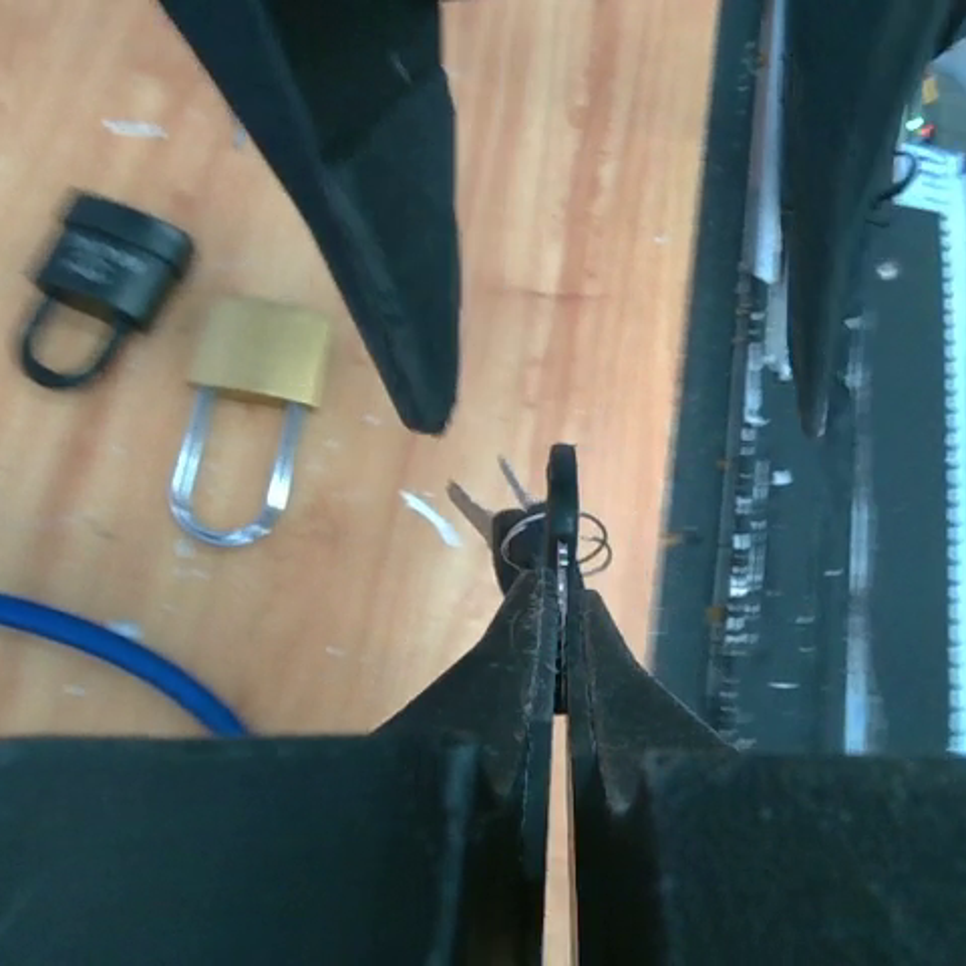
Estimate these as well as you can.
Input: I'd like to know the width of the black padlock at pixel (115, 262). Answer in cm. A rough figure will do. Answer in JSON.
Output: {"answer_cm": 5}
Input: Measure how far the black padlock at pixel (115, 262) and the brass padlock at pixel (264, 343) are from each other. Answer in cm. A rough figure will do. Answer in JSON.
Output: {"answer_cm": 7}
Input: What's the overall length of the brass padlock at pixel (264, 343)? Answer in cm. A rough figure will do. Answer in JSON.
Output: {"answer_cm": 11}
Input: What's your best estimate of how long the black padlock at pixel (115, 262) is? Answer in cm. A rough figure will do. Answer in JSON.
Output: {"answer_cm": 9}
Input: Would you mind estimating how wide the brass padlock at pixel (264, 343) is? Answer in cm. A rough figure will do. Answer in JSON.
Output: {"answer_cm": 5}
